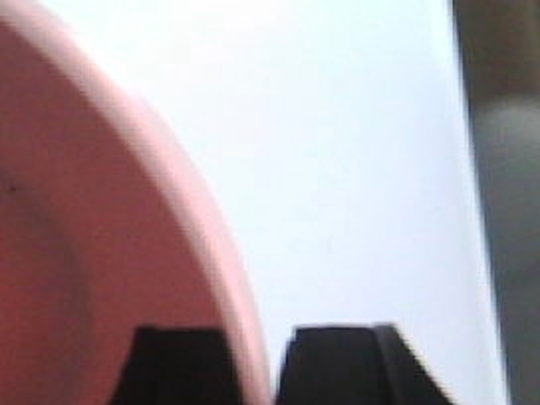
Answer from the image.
1. distance from camera to the spot at column 421, row 288, in cm?
~66.3cm.
2. Who's farther from the camera here, the spot at column 394, row 257 or the spot at column 36, row 84?
The spot at column 394, row 257.
3. From where this photo was taken, how far away is the spot at column 6, row 211, in cm?
~15.3cm.
